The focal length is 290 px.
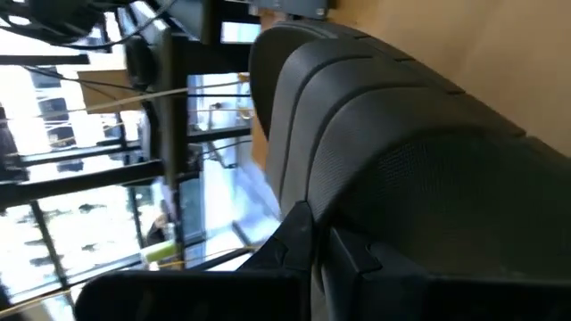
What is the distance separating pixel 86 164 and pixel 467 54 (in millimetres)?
3619

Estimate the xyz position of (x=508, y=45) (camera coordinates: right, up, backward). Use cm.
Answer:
(19.4, 10.3, -25.1)

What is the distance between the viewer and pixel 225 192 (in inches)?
132.14

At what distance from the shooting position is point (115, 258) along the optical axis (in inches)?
135.18

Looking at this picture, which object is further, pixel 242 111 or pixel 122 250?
pixel 122 250

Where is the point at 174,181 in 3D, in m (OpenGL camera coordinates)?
(-0.333, -0.054, -0.846)

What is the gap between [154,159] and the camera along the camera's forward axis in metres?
0.876

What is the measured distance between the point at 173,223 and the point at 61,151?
1.922 meters

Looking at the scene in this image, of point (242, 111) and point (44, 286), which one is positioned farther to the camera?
point (44, 286)

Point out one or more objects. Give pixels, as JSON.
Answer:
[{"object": "slide", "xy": [419, 169]}]

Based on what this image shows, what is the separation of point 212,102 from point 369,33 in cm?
258.0

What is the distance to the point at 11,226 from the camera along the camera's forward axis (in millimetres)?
2779

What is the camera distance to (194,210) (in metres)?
3.577

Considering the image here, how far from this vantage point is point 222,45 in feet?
2.267

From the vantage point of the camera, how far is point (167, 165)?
82.7 cm

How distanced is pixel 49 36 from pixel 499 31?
51.4 cm

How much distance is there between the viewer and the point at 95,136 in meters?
2.936

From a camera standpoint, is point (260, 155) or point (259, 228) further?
point (259, 228)
